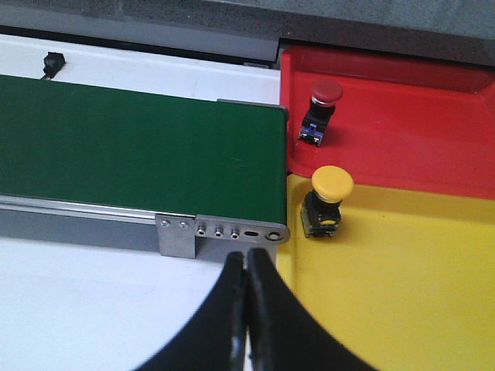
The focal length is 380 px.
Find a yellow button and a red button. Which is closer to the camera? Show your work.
Yellow button: at (332, 182), depth ≈ 34.5 cm
Red button: at (327, 90), depth ≈ 43.1 cm
Compare the depths: 34.5 < 43.1
Answer: yellow button
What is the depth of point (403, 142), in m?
0.498
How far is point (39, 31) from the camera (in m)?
0.571
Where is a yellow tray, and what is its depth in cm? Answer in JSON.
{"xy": [399, 286], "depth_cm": 36.6}
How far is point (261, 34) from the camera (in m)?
0.535
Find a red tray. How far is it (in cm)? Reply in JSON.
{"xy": [411, 127], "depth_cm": 51.9}
